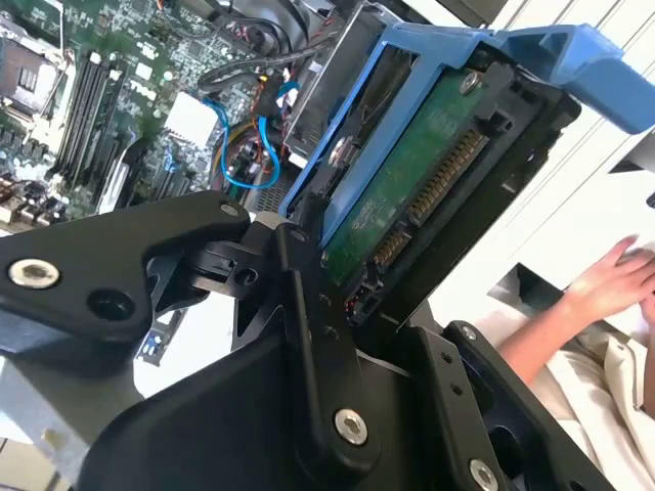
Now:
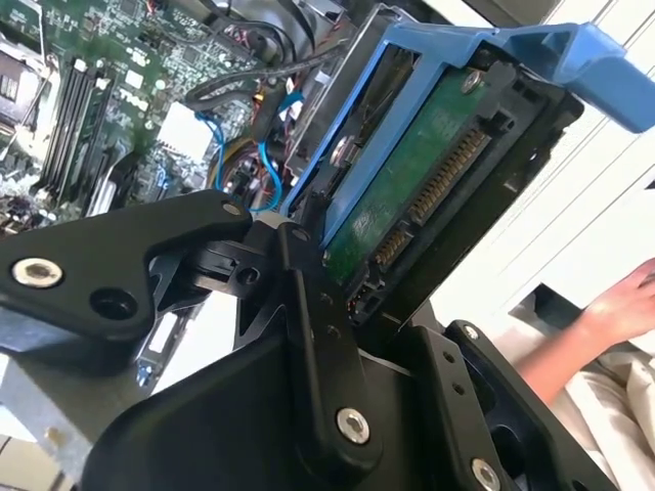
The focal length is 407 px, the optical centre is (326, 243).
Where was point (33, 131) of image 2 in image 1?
[49, 120]
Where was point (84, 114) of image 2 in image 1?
[98, 103]
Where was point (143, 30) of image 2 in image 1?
[153, 26]
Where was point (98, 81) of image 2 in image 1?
[112, 72]
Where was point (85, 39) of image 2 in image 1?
[99, 34]
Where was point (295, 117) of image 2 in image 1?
[291, 103]
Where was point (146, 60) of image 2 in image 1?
[155, 54]
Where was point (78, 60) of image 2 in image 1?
[93, 53]
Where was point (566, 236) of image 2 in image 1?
[541, 216]
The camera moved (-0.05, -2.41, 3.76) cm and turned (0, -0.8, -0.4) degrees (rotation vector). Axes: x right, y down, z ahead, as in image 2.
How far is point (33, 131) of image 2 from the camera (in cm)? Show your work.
In image 1: (49, 120)
Lens distortion: small
Corrected for the turn = (49, 120) rotated by (0, 0.8, 0.4) degrees = (58, 119)
Shift in x = 58 - 33 = 25 px
Pixels from centre = 58 - 326 = -268 px
Depth = (focal length * move right - pixels from centre * move ahead) / shift = (407 * (-0.05) - (-268) * 3.76) / 25 = (-20.35 - (-1007.68)) / 25 = 987.33 / 25 = 39.5 cm
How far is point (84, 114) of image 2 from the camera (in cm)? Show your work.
In image 1: (98, 103)
Lens distortion: small
Corrected for the turn = (98, 103) rotated by (0, 0.8, 0.4) degrees = (106, 103)
Shift in x = 106 - 84 = 22 px
Pixels from centre = 106 - 326 = -220 px
Depth = (focal length * move right - pixels from centre * move ahead) / shift = (407 * (-0.05) - (-220) * 3.76) / 22 = (-20.35 - (-827.2)) / 22 = 806.85 / 22 = 36.7 cm
